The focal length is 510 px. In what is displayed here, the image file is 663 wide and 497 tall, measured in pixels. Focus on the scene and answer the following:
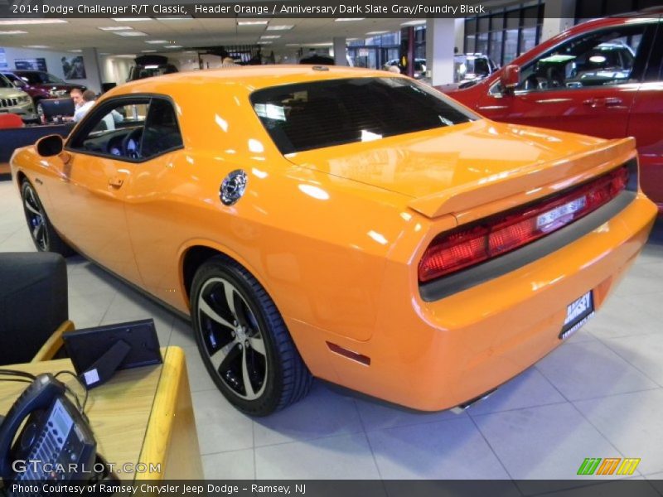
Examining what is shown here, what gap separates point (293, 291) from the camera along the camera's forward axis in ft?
5.44

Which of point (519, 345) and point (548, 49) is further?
point (548, 49)

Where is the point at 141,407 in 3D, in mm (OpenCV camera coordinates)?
(-403, 336, 1090)

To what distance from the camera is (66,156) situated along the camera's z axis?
9.73 feet

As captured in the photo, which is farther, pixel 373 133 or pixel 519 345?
pixel 373 133

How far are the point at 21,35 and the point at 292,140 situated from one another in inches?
672

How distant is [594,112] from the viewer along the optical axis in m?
3.80

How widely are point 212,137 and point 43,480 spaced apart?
4.99 feet

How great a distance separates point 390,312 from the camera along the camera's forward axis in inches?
55.1

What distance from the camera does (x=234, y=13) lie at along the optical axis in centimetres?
1205

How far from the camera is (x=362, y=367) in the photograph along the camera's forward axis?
61.4 inches

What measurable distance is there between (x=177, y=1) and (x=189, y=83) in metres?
9.03

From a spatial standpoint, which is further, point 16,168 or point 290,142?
point 16,168

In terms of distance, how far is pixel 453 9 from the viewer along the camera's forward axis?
12.4 meters

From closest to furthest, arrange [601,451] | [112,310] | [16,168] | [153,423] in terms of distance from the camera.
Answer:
1. [153,423]
2. [601,451]
3. [112,310]
4. [16,168]

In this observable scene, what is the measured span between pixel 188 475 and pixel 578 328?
4.73 ft

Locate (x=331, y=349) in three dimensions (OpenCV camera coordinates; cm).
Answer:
(0, 32, 163)

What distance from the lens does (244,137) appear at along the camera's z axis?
6.51 feet

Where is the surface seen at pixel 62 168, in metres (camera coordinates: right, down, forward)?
(-1.59, -0.47, 3.04)

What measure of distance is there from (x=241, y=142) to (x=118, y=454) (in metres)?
1.29

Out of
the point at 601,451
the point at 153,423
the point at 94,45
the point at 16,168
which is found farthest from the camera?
the point at 94,45

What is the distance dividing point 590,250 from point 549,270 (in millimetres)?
261

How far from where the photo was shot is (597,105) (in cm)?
378
